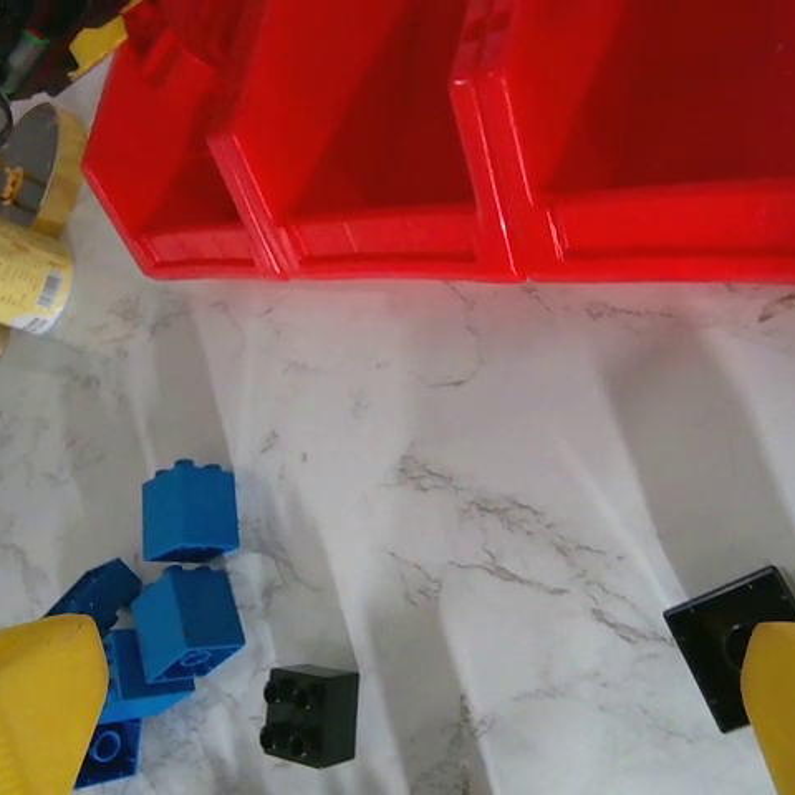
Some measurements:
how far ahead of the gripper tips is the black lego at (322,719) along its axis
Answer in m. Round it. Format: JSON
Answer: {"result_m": 0.10}
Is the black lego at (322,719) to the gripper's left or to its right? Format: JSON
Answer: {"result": "left"}
